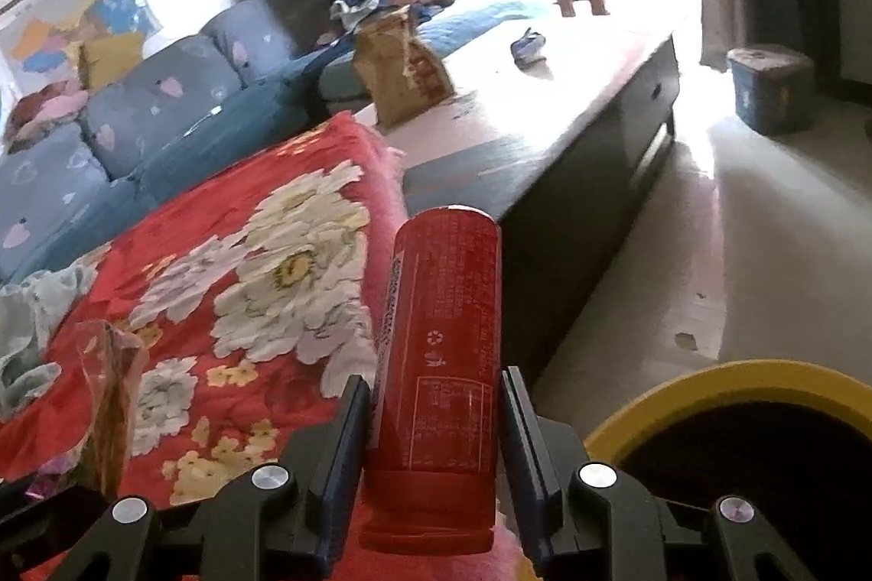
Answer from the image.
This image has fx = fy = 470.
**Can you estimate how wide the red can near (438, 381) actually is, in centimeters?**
Around 2.9 centimeters, I'd say.

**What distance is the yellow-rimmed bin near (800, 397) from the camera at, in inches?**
Around 8.7 inches.

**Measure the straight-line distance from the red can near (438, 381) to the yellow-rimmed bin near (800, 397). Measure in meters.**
Close to 0.262 meters.

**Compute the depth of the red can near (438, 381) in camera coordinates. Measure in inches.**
The red can near (438, 381) sits about 4.2 inches away.

